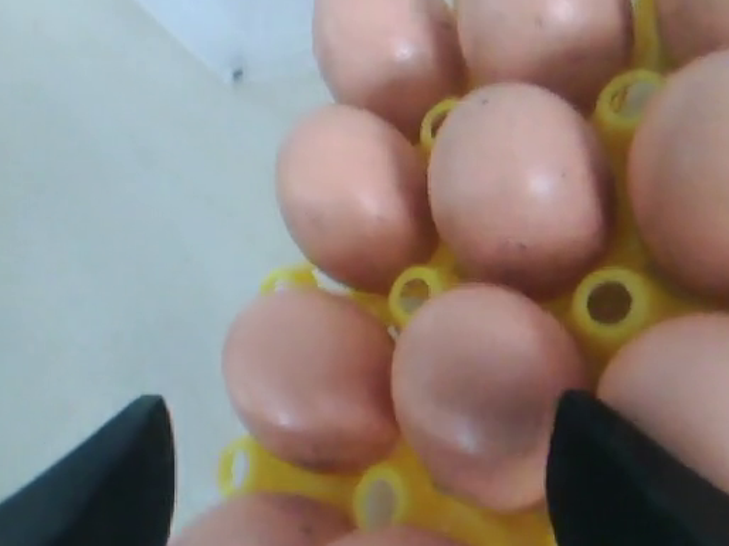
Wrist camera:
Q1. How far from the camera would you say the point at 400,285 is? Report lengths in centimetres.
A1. About 17.7 cm.

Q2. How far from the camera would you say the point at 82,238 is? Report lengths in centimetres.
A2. About 35.2 cm.

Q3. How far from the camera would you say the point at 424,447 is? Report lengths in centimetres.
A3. About 14.8 cm.

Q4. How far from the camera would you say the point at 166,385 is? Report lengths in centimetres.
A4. About 28.6 cm.

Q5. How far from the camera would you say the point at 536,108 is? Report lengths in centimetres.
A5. About 14.7 cm.

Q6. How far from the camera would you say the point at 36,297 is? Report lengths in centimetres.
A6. About 35.5 cm.

